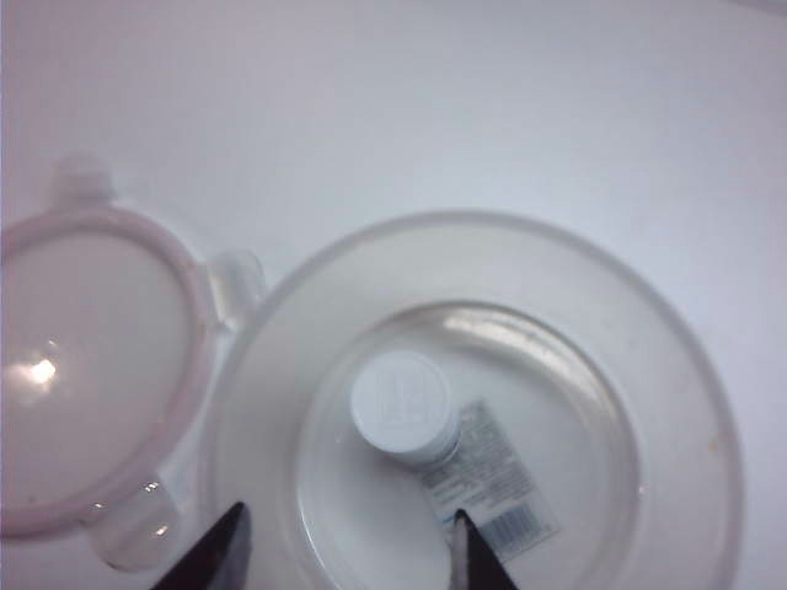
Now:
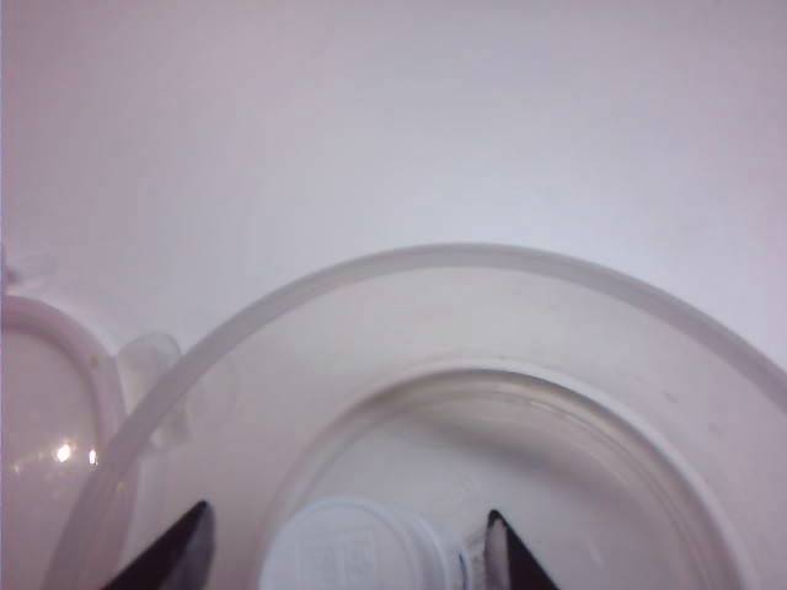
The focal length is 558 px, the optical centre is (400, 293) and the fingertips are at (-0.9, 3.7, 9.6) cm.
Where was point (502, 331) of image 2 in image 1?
[496, 276]
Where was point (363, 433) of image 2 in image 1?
[389, 337]
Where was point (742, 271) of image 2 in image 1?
[673, 248]
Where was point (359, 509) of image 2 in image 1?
[416, 358]
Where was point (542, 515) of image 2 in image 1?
[512, 400]
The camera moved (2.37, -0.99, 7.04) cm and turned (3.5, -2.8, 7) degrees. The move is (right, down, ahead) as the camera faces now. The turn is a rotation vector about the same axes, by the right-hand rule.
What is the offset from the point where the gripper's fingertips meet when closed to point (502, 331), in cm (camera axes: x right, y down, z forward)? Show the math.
Match in image 1: (496, 276)
Lens distortion: small
Corrected for the turn = (496, 276) rotated by (-3.5, 2.8, -7) degrees = (523, 297)
Disparity in y = 297 − 331 = -34 px
Pixels from centre = 297 − 293 = 4 px
Depth = (focal length × move down − pixels from centre × move ahead) / disparity = (558 × (-0.99) − 4 × 7.04) / (-34) = (-552.42 − 28.16) / (-34) = -580.58 / (-34) = 17.1 cm
Right of the camera = (x − centre x) × depth / focal length = (502 − 400) × 17.1 / 558 = 3.1 cm
Down from the camera = (y − centre y) × depth / focal length = (331 − 293) × 17.1 / 558 = 1.2 cm
Offset = (right, down, depth) − fingertips = (3.1, 1.2, 17.1) − (-0.9, 3.7, 9.6) = (4.0, -2.5, 7.5) cm
Between the fingers? no
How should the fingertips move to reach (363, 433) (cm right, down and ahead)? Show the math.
Match in image 1: (389, 337)
Lens distortion: small
Corrected for the turn = (389, 337) rotated by (-3.5, 2.8, -7) degrees = (424, 371)
Disparity in y = 371 − 433 = -62 px
Pixels from centre = 371 − 293 = 78 px
Depth = (focal length × move down − pixels from centre × move ahead) / disparity = (558 × (-0.99) − 78 × 7.04) / (-62) = (-552.42 − 549.12) / (-62) = -1101.54 / (-62) = 17.8 cm
Right of the camera = (x − centre x) × depth / focal length = (363 − 400) × 17.8 / 558 = -1.2 cm
Down from the camera = (y − centre y) × depth / focal length = (433 − 293) × 17.8 / 558 = 4.5 cm
Offset = (right, down, depth) − fingertips = (-1.2, 4.5, 17.8) − (-0.9, 3.7, 9.6) = (-0.3, 0.8, 8.2) cm
Between the fingers? no
